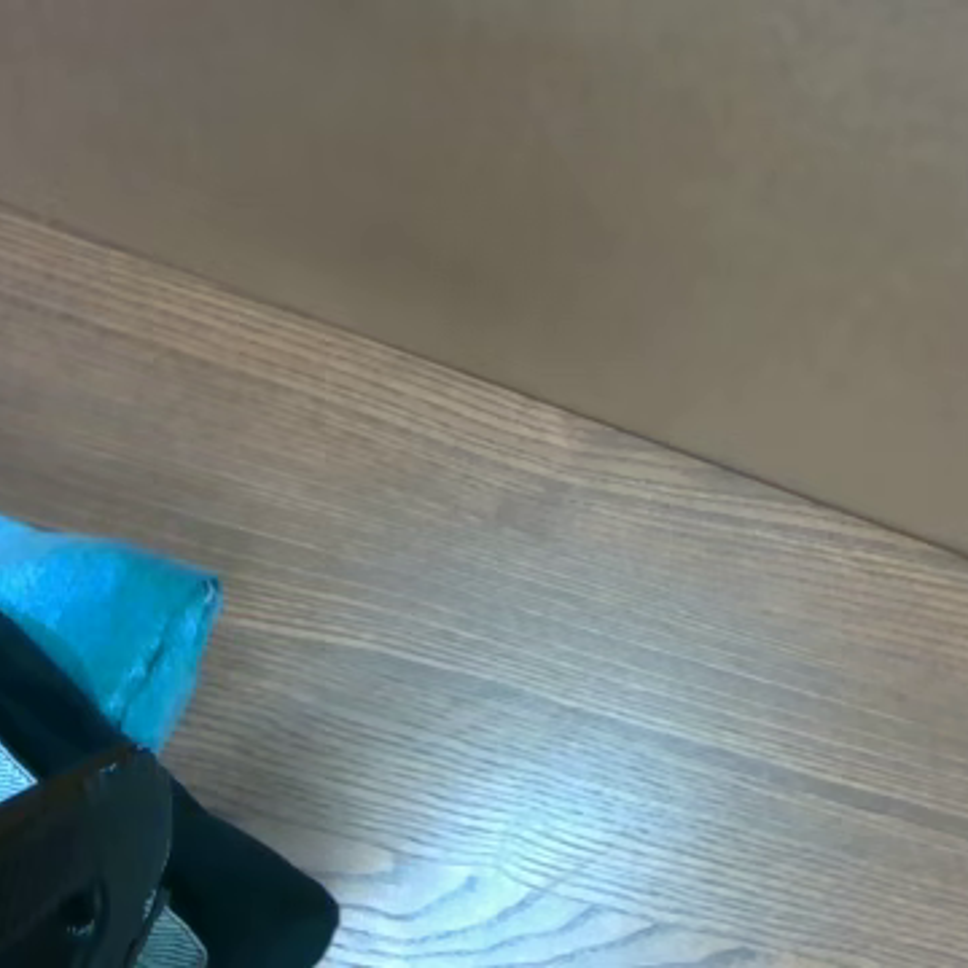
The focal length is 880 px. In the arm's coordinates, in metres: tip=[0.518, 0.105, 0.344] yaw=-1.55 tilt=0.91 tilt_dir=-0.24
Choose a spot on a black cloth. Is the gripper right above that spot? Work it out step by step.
Black cloth: pixel (256, 910)
Going straight down, the gripper lands at: (347, 847)
Error right in the image ~ -0.035 m
Error up in the image ~ -0.023 m
Image right, in the arm's axes = (cos(yaw), sin(yaw)) = (cos(-1.55), sin(-1.55)) = (0.021, -1.000)
Image up, in the arm's axes = (-sin(yaw), cos(yaw)) = (1.000, 0.021)
Move = error right * image right + error up * image up = -0.035 * (0.021, -1.000) + (-0.023) * (1.000, 0.021) = (-0.024, 0.035) m
Target = tip + move = (0.518, 0.105) + (-0.024, 0.035) = (0.494, 0.140) m
Distance to move = sqrt((-0.024)**2 + 0.035**2) = 0.042 m
Lined up (within 0.02 m)? 0.042 >= 0.02, so no
